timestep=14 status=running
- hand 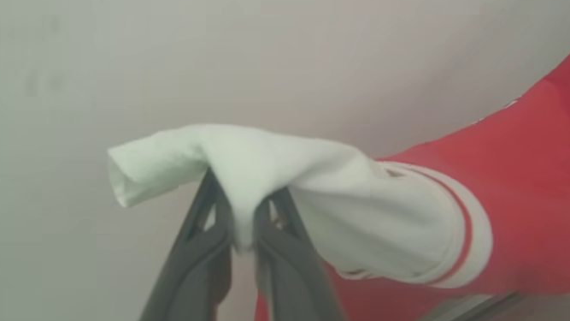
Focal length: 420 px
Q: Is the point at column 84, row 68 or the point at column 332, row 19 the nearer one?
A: The point at column 84, row 68 is nearer.
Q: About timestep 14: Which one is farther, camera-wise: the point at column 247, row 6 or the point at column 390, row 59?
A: My answer is the point at column 390, row 59.
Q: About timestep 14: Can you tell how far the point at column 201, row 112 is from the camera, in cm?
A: The camera is 26.8 centimetres from the point at column 201, row 112.
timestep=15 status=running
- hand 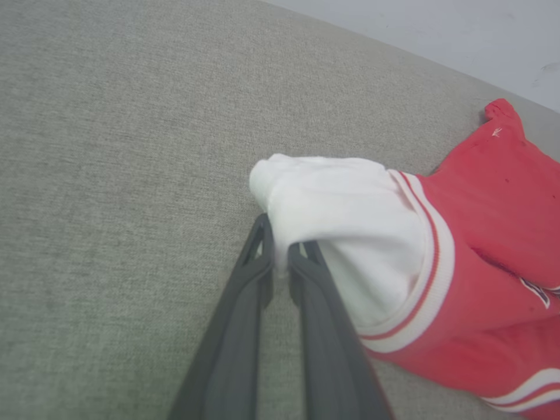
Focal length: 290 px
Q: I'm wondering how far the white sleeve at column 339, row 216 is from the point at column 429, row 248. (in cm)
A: Straight line: 3.8 centimetres.
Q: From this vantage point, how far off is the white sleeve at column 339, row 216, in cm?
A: Estimated at 9.1 centimetres.
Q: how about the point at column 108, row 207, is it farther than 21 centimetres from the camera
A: No.
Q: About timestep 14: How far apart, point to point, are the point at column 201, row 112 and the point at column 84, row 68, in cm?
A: My estimate is 7.5 centimetres.
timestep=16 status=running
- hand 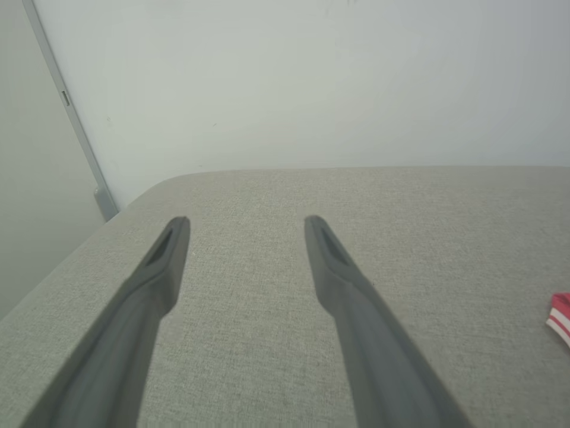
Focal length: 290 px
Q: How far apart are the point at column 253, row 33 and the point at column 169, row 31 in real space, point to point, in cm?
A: ~19.4 centimetres
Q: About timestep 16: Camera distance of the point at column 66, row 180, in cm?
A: The depth is 72.5 centimetres.
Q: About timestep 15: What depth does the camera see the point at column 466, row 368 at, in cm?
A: 14.1 centimetres, roughly.
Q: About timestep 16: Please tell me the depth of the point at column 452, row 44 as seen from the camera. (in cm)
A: The camera is 52.7 centimetres from the point at column 452, row 44.
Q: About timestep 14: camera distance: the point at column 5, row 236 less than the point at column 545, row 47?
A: Yes.
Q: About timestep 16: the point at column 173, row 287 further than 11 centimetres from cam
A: No.
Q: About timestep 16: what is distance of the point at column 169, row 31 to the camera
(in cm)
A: Maybe 59.0 centimetres.
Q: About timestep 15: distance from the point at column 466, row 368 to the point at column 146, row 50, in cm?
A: Estimated: 28.5 centimetres.
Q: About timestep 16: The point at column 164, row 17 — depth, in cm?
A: It's 57.6 centimetres away.
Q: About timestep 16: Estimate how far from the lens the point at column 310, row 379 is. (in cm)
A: Its depth is about 20.2 centimetres.
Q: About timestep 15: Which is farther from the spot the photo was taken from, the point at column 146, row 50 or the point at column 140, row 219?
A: Looks like the point at column 146, row 50.
